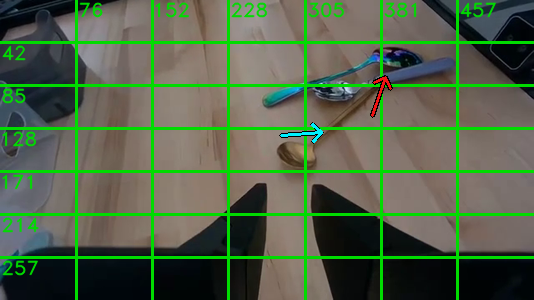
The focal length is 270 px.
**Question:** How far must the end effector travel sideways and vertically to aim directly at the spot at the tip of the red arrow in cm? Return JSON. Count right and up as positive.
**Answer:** {"right_cm": 12.4, "up_cm": 3.2}

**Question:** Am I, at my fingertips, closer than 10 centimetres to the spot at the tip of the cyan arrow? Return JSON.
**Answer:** {"result": false}

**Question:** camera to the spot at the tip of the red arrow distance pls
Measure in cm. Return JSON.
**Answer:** {"result_cm": 31.0}

